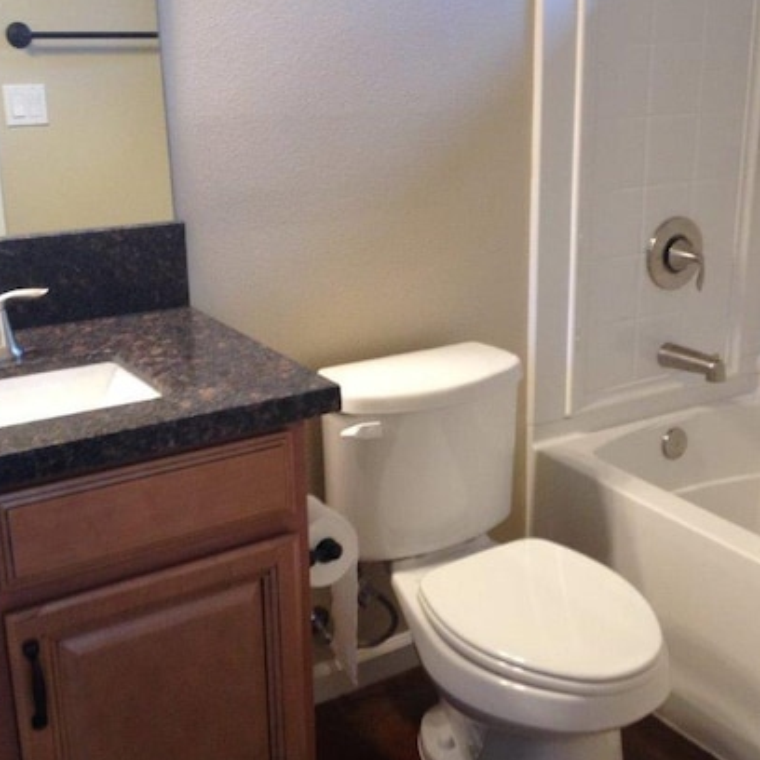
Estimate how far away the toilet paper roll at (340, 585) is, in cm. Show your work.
Endpoints: (310, 495), (355, 685)
Physical span ≈ 33.3 cm
Span in pixels = √((355 − 310)² + (685 − 495)²) = 195 px
Focal length ≈ 1100 px
Distance = focal length × physical span ÷ span in pixels = 1100 × 33.3 ÷ 195 = 187.8 cm
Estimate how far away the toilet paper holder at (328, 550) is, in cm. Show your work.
Endpoints: (309, 551), (343, 551)
Physical span ≈ 5.8 cm
Span in pixels = 343 − 309 = 34 px
Distance = focal length × physical span ÷ span in pixels = 1100 × 5.8 ÷ 34 = 187.6 cm
